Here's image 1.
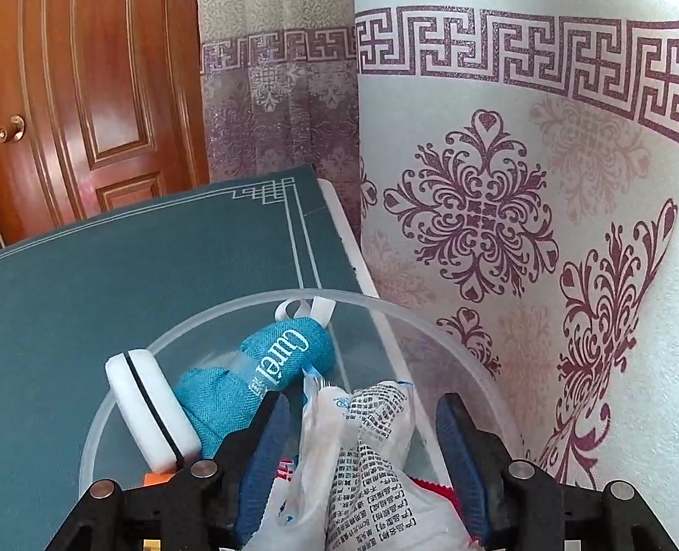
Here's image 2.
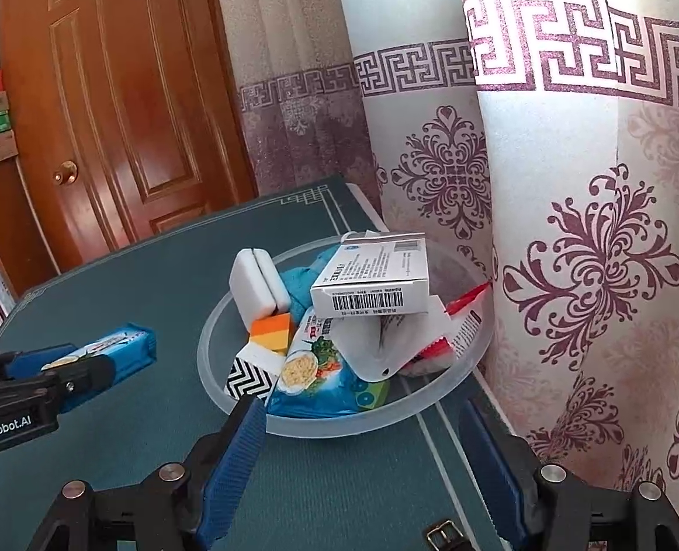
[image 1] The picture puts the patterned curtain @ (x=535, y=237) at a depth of 204 mm.
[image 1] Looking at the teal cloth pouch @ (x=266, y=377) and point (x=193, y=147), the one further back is point (x=193, y=147).
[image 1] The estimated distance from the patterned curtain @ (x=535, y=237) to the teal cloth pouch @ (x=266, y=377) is 181 mm.
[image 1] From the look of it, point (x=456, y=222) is 247 mm from the camera.
